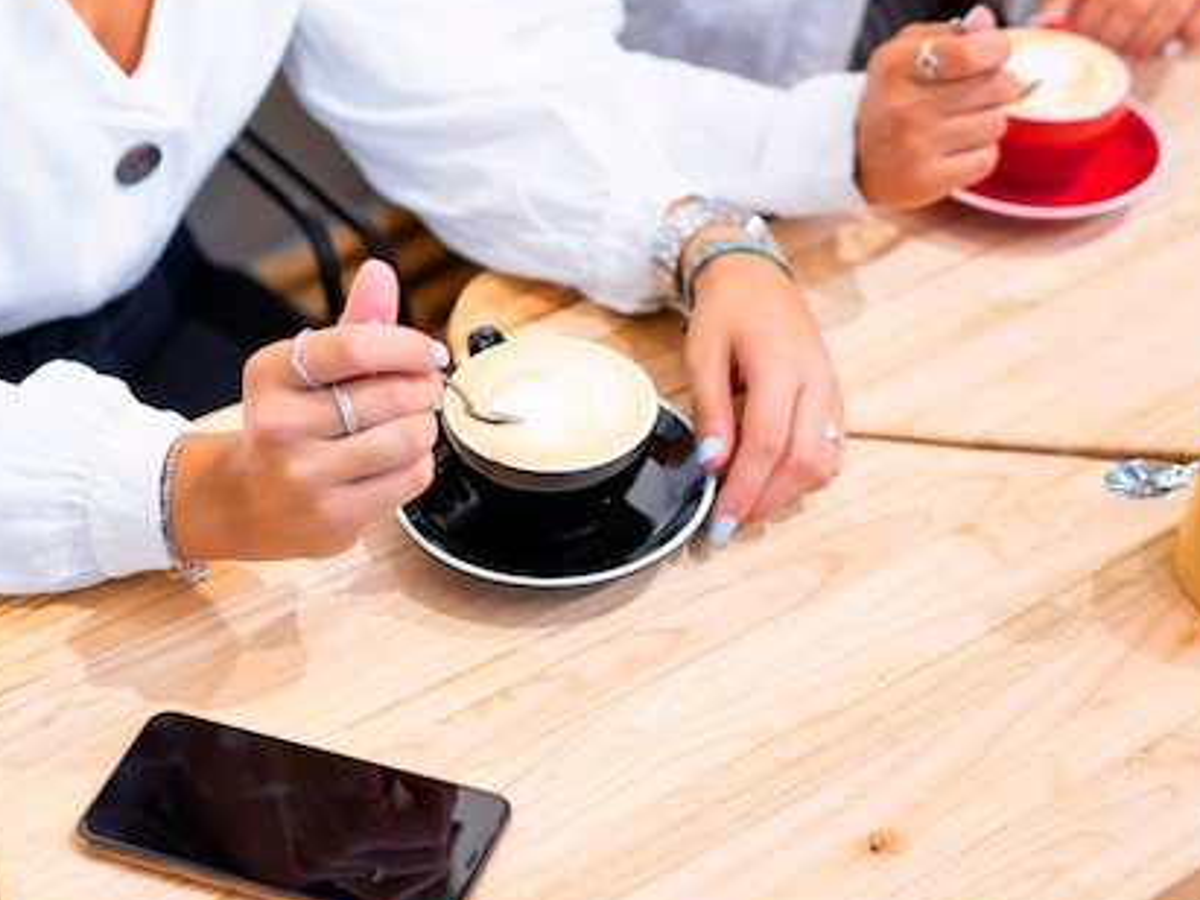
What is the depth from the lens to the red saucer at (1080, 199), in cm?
151.9
